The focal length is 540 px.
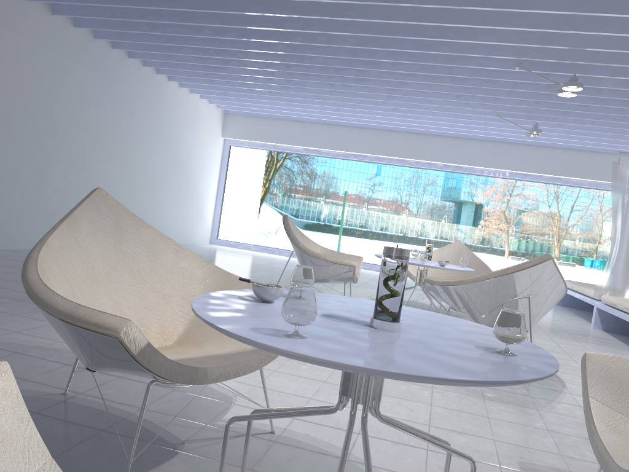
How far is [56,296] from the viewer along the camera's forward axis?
1.34 m

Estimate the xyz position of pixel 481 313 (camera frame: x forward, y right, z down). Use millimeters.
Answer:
(3525, 1083, 499)

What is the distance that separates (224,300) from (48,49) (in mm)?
5479

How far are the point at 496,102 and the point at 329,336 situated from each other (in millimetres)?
6232

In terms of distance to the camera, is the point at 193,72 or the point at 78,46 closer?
the point at 78,46

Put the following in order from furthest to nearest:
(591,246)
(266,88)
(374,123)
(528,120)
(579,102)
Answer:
(591,246), (374,123), (266,88), (528,120), (579,102)

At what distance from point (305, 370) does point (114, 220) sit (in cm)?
127

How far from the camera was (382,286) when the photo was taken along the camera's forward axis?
123 centimetres

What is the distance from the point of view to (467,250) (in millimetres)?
5638

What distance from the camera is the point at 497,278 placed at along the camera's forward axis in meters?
3.37

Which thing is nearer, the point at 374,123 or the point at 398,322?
the point at 398,322

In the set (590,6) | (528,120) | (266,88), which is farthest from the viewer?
(266,88)

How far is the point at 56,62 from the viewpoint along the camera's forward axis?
5805 mm

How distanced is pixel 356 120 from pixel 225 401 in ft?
24.7

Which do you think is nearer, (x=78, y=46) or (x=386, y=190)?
(x=78, y=46)

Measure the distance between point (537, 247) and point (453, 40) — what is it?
6824mm

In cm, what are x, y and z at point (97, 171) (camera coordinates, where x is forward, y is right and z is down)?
(675, -268, -80)

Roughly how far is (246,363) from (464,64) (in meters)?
4.57

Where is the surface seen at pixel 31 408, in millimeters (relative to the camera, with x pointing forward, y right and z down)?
(1806, -940, 571)

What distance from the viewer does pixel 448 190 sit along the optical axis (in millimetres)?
10880

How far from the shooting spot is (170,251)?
205 centimetres

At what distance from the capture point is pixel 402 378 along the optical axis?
34.6 inches

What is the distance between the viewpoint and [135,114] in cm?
734
